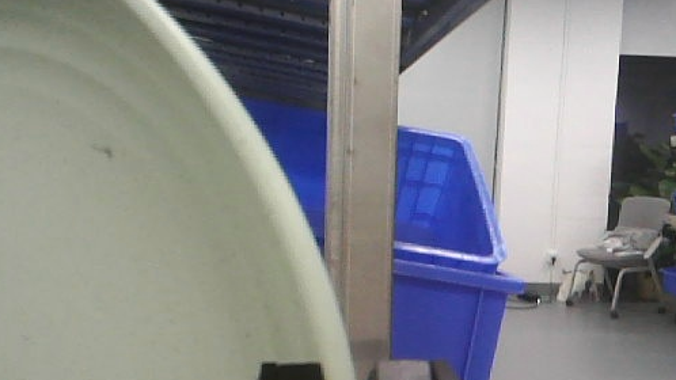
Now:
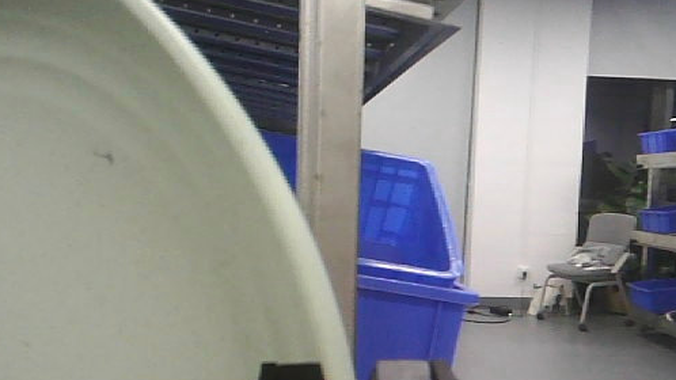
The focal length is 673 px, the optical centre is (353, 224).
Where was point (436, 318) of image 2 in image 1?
[478, 306]
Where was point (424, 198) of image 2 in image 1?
[460, 178]
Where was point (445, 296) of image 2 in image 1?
[488, 283]
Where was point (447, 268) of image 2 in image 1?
[489, 252]
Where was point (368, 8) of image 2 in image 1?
out of view
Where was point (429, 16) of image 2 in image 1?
out of view
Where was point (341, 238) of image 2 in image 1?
[375, 219]
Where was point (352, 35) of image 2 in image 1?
out of view
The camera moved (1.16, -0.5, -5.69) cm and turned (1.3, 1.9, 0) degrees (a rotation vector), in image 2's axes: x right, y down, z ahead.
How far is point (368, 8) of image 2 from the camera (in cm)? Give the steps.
In image 1: out of view, so can't triangulate
Depth ≈ 74.0 cm
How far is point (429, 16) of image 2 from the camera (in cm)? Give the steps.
In image 1: out of view, so can't triangulate
Depth ≈ 74.8 cm
